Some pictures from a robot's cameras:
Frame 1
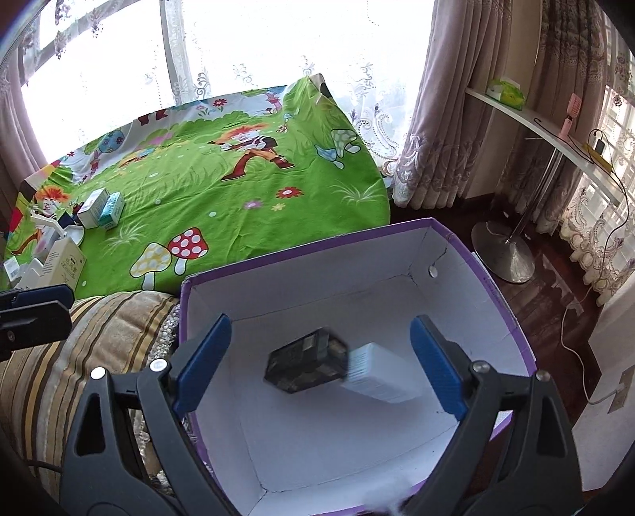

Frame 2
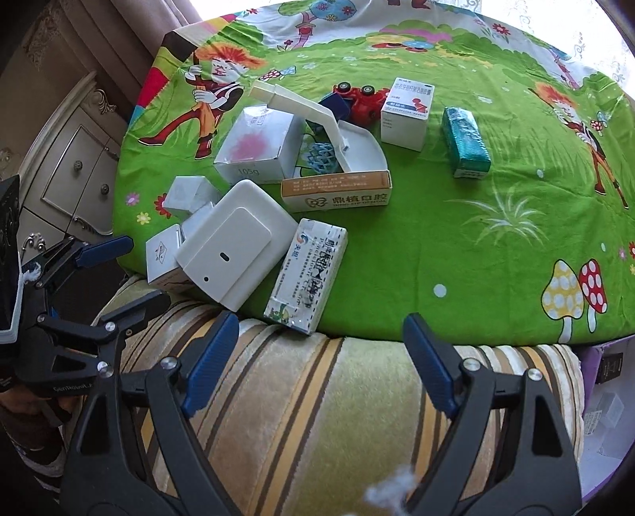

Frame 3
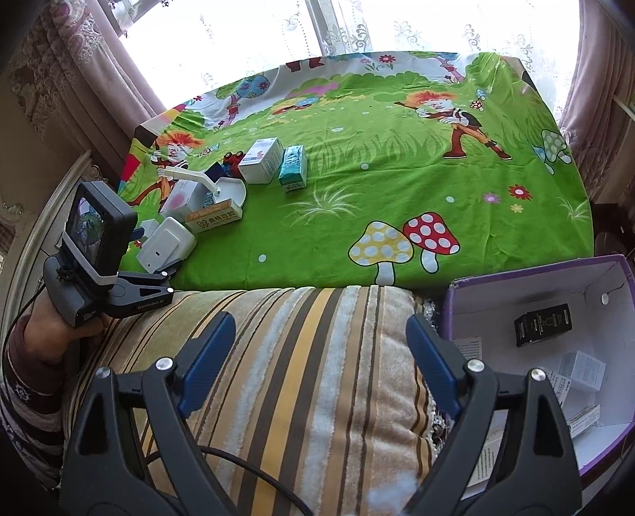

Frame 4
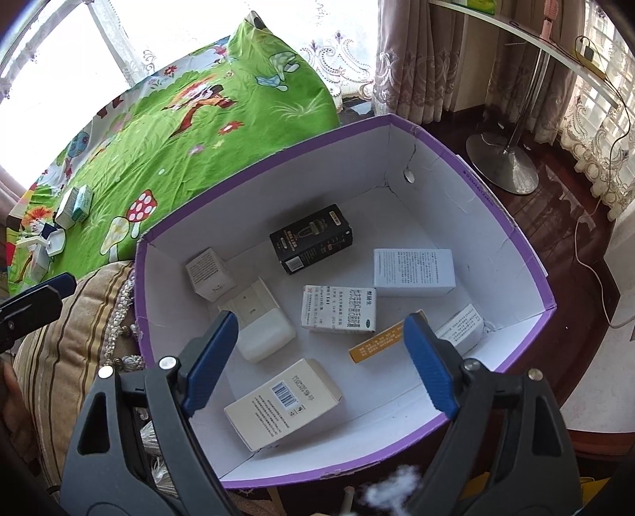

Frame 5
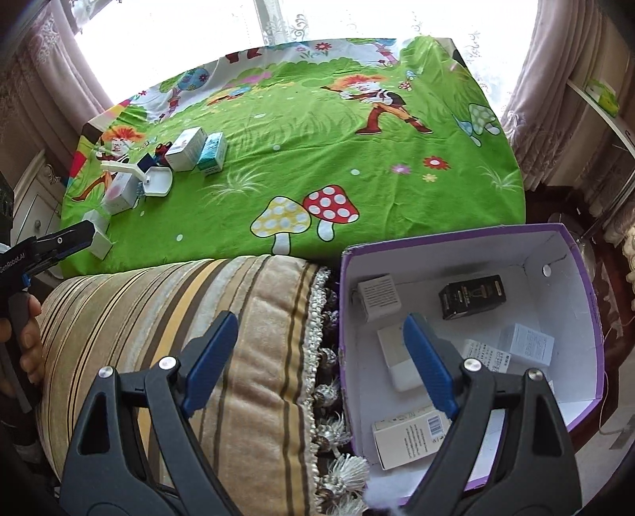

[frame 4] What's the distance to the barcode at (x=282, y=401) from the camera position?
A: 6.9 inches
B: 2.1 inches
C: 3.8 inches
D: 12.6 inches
A

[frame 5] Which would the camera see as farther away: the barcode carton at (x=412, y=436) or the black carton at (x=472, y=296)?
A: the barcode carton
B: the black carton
B

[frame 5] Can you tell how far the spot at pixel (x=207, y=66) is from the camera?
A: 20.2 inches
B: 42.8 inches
A

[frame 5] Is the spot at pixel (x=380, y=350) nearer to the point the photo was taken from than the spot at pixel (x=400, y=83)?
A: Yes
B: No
A

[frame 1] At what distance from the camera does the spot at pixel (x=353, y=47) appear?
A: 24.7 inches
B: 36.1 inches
A

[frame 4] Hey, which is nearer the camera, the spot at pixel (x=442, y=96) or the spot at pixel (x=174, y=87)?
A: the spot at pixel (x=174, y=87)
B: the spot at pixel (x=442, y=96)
A

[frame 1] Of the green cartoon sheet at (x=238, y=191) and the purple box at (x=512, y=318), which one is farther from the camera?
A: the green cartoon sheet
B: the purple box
A

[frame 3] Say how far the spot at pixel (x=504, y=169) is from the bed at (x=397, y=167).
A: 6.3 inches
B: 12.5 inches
A

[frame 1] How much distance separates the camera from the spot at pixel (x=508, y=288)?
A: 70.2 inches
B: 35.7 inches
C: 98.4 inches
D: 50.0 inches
B

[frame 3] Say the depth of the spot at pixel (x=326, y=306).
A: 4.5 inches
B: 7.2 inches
B

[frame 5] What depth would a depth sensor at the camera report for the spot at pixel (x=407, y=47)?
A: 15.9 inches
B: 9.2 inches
A

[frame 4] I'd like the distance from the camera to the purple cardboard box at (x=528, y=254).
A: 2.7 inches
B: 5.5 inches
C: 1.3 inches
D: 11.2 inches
B

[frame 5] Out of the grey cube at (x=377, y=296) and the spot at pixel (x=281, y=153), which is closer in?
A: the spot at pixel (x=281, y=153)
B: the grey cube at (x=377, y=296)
B

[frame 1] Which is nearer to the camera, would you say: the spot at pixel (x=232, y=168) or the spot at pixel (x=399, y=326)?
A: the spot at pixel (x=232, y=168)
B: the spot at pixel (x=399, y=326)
B

